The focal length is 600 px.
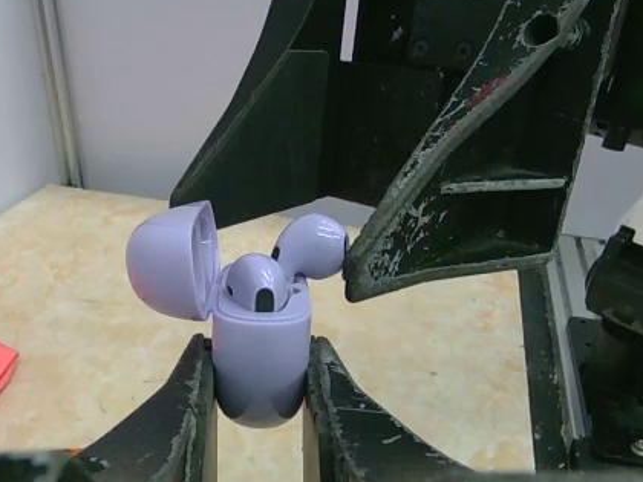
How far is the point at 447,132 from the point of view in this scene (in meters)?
0.148

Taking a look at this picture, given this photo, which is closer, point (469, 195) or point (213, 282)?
point (213, 282)

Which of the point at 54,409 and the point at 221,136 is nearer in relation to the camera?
the point at 221,136

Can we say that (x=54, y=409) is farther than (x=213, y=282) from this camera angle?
Yes

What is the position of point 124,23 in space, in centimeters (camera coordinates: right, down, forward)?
(-27.9, -30.8, 84.0)

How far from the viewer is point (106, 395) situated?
514 mm

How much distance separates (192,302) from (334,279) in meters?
0.604

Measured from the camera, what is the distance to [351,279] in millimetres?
136

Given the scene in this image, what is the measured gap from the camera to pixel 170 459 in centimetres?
7.5

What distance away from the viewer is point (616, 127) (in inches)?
11.50

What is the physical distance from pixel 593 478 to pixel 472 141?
133mm

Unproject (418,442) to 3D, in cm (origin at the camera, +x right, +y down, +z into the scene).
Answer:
(1.4, 2.9, 8.5)

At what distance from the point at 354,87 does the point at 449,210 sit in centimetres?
7.5

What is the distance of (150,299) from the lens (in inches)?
4.56

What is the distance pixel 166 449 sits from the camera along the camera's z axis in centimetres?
7.9

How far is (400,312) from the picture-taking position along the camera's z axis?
65.9cm

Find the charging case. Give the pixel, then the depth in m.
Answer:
(256, 366), 0.112 m

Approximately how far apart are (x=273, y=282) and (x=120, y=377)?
47.2 centimetres
